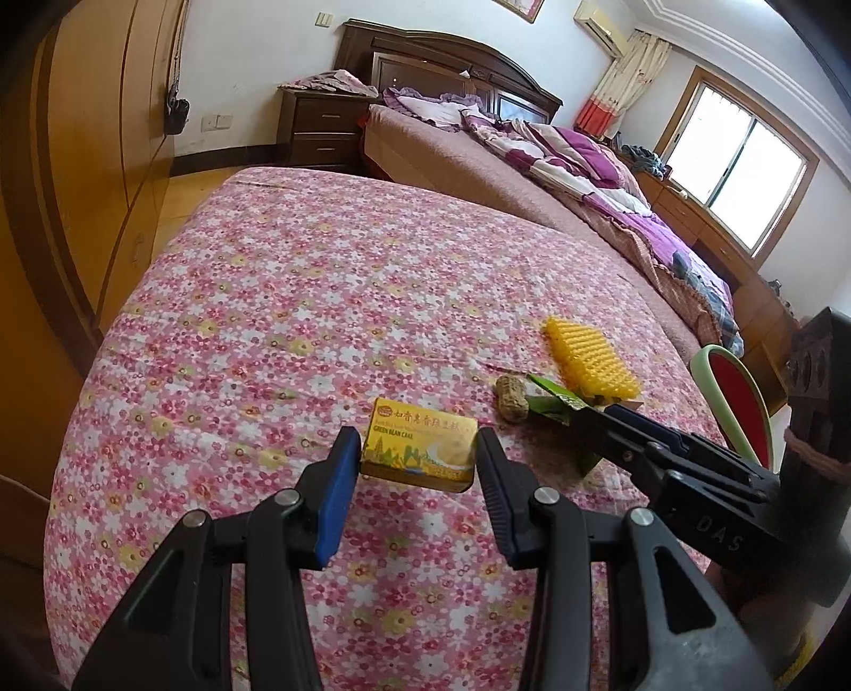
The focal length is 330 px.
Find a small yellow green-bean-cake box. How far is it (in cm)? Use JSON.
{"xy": [419, 451], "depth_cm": 11.1}
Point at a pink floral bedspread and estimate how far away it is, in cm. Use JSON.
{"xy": [298, 297], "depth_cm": 20.1}
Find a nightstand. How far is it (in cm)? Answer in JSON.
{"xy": [319, 127], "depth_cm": 133.2}
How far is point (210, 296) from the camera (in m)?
0.18
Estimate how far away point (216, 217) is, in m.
0.23
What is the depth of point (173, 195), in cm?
115.7
